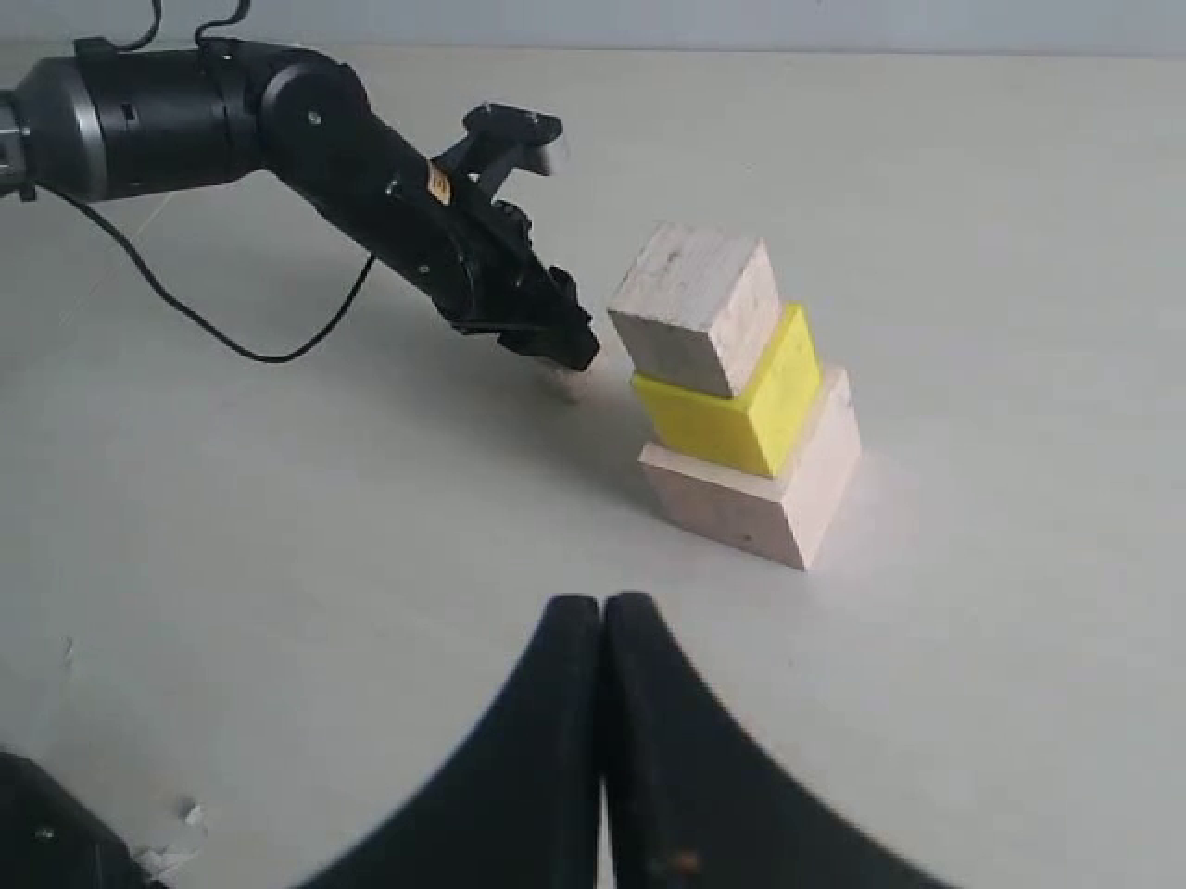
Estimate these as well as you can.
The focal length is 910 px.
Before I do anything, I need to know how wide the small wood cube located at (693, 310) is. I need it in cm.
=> The real-world width of the small wood cube located at (693, 310) is close to 6.9 centimeters.
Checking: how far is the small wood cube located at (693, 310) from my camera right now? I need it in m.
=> In camera coordinates, the small wood cube located at (693, 310) has a depth of 0.358 meters.
